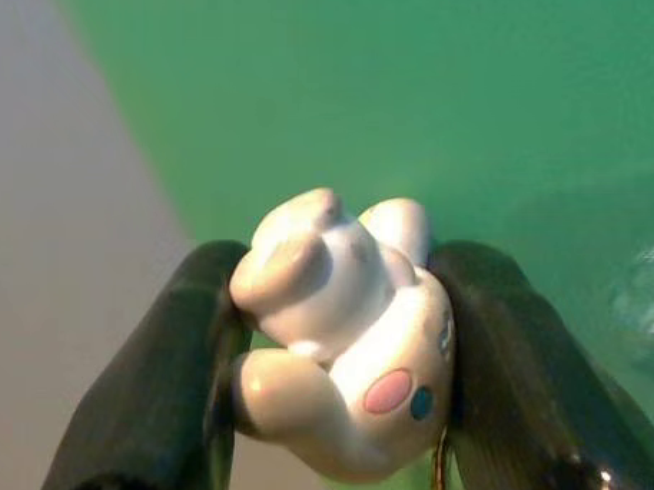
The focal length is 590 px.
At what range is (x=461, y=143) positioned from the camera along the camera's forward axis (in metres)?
0.092

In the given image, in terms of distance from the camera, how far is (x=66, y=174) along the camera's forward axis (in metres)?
0.141

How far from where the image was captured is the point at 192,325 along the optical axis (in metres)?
0.073

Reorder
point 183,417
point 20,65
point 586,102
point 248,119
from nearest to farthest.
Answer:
point 183,417 → point 586,102 → point 248,119 → point 20,65

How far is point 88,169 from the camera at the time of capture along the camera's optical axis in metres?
0.136

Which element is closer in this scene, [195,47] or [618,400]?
[618,400]

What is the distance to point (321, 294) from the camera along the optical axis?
7.8 centimetres

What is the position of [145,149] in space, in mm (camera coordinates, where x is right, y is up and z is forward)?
(-39, 20, 122)

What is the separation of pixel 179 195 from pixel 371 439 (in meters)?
0.071

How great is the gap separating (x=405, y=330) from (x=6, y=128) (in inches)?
4.63

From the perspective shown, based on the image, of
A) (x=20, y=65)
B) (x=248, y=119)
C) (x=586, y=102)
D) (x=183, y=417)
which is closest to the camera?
(x=183, y=417)

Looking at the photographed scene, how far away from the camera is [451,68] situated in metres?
0.088

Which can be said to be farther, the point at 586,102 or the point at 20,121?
the point at 20,121

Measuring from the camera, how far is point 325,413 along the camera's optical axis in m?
0.074

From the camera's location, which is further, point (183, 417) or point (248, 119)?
point (248, 119)

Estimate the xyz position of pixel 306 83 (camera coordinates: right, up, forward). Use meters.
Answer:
(-0.003, 0.027, 0.097)

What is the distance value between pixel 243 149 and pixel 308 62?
2.3 cm

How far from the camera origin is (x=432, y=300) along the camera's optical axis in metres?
0.083

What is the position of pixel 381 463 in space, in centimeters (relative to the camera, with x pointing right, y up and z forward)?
(0.7, -2.9, 7.9)

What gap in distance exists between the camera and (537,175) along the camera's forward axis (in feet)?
0.298

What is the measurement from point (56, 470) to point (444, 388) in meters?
0.049

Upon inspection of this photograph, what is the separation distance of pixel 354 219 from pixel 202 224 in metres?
0.052

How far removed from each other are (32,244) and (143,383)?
12.2 centimetres
